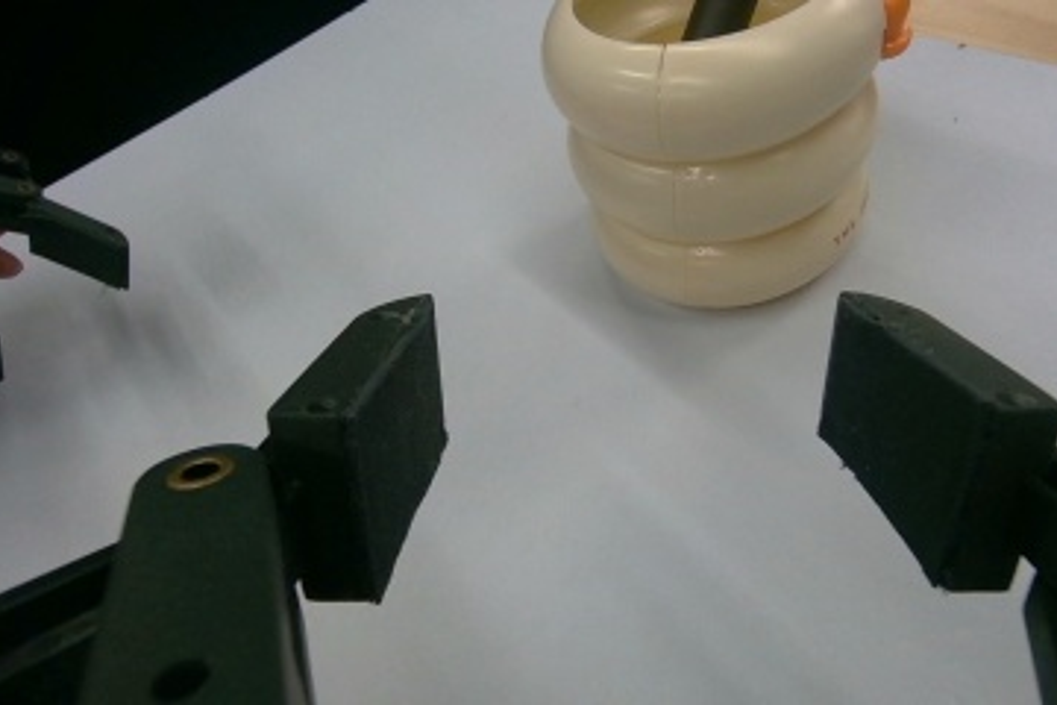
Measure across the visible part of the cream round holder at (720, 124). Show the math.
Physical span ≈ 9.2 cm
Edges: (571, 154), (867, 154)
Span in the image = 867 - 571 = 296 px
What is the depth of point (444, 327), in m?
0.261
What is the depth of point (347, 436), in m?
0.070
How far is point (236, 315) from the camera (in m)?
0.297
